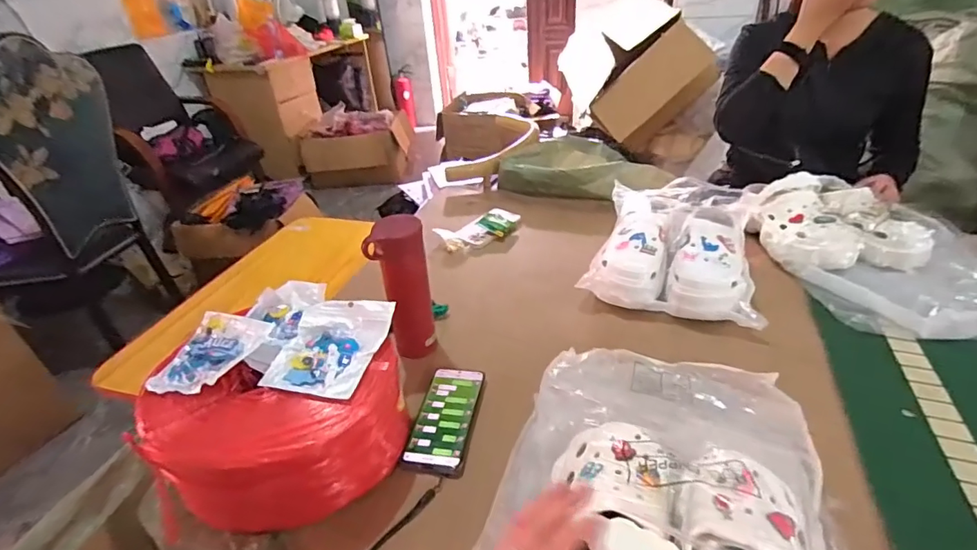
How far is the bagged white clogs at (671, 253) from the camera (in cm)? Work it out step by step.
Edges: (575, 285), (755, 285)
Physical span across the line of sight ~ 33.4 cm
Span in the image = 755 - 575 = 180 px
Focal length ~ 490 px
Depth = focal length * physical span / span in the image = 490 * 33.4 / 180 = 90.9 cm
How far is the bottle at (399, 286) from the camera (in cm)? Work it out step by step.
Edges: (389, 216), (407, 358)
Physical span across the line of sight ~ 20.5 cm
Span in the image = sqrt((407 - 389)**2 + (358 - 216)**2) = 143 px
Depth = focal length * physical span / span in the image = 490 * 20.5 / 143 = 70.2 cm
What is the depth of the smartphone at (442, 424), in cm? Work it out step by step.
Edges: (457, 369), (430, 474)
Physical span across the line of sight ~ 14.4 cm
Span in the image = sqrt((457 - 430)**2 + (474 - 369)**2) = 108 px
Depth = focal length * physical span / span in the image = 490 * 14.4 / 108 = 65.3 cm
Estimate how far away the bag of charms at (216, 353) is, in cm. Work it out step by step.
Edges: (144, 387), (273, 325)
Physical span across the line of sight ~ 16.7 cm
Span in the image = sqrt((273 - 144)**2 + (387 - 325)**2) = 143 px
Depth = focal length * physical span / span in the image = 490 * 16.7 / 143 = 57.2 cm
